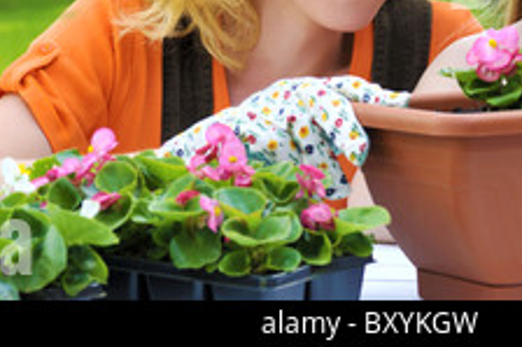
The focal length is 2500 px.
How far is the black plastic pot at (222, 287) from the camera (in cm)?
151.9
